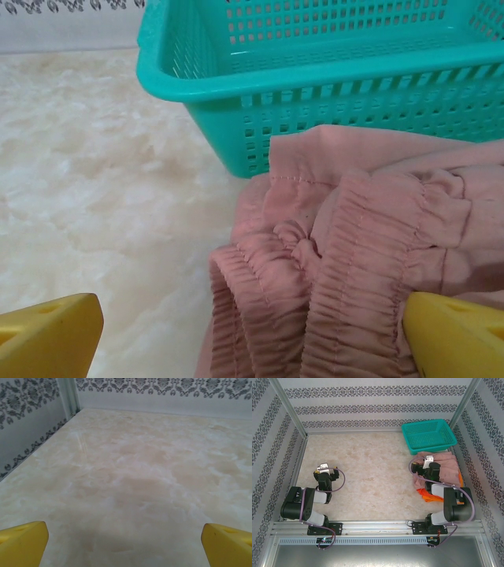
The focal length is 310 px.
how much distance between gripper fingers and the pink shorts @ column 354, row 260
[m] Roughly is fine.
0.04
